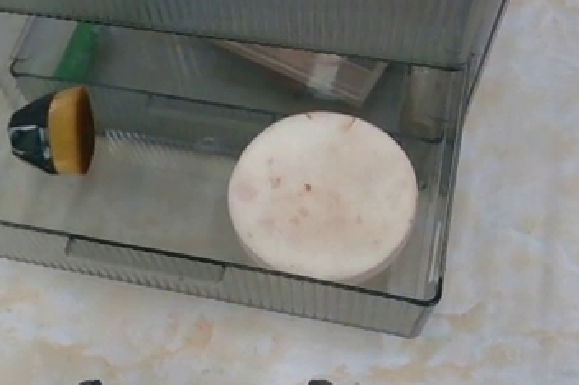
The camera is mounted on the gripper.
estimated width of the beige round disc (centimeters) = 8.6
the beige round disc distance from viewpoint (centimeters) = 33.4
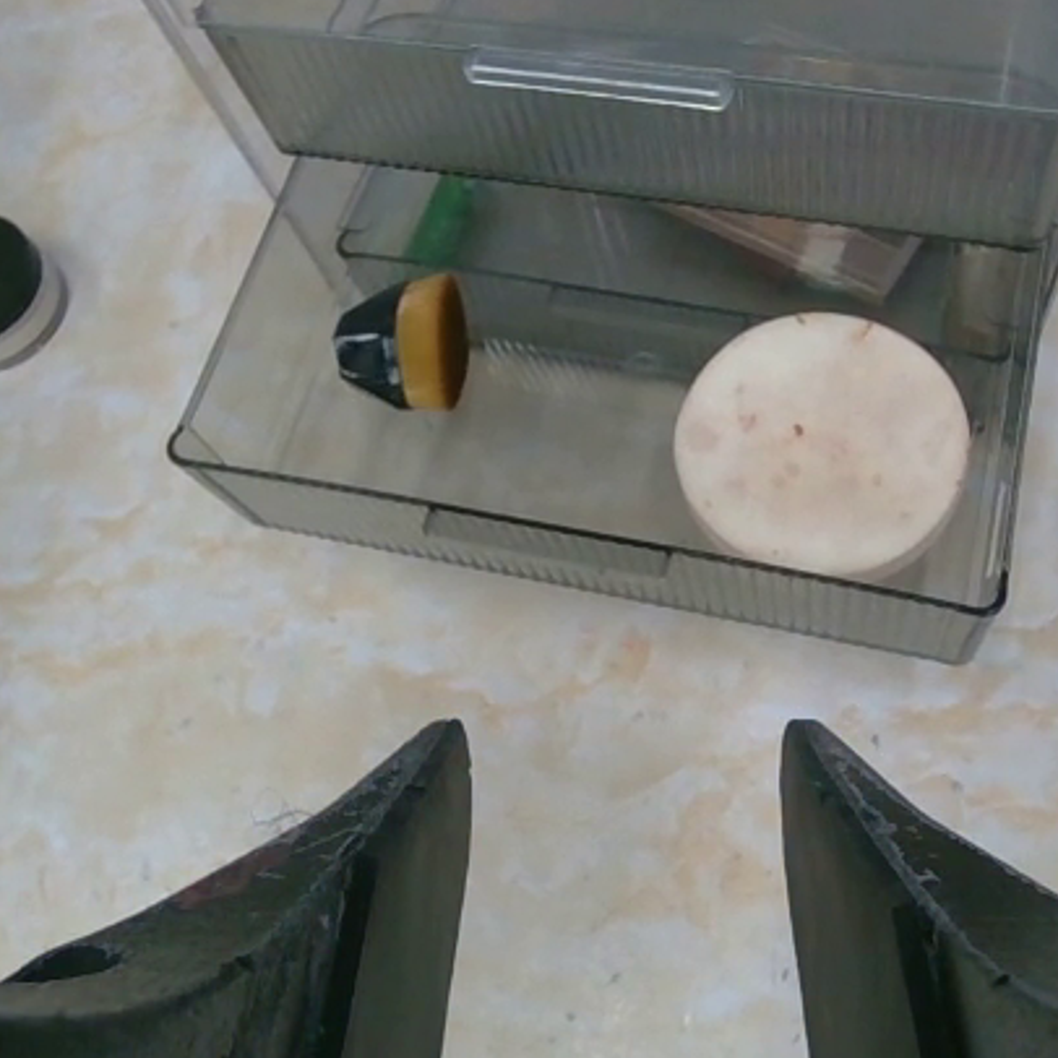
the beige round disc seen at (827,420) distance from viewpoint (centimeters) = 34.1
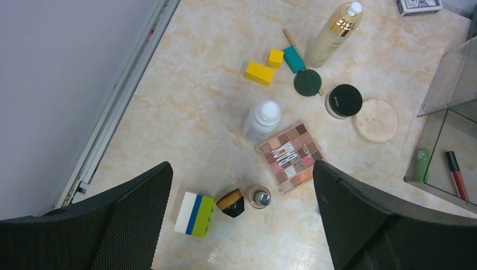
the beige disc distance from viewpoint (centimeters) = 46.3
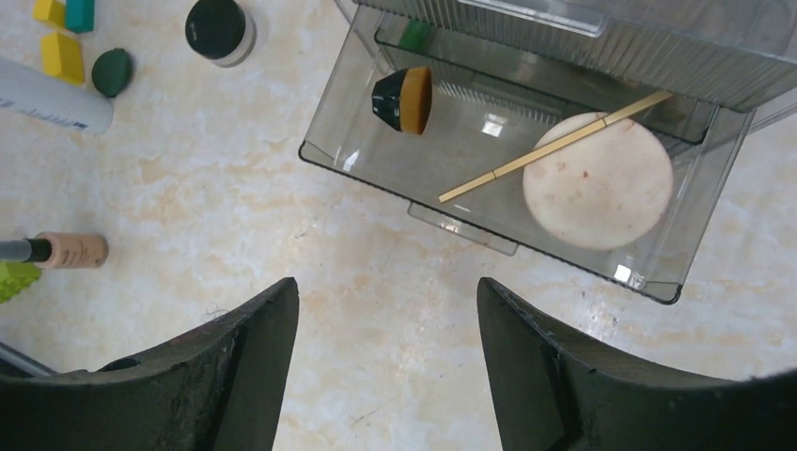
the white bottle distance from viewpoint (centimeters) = 37.9
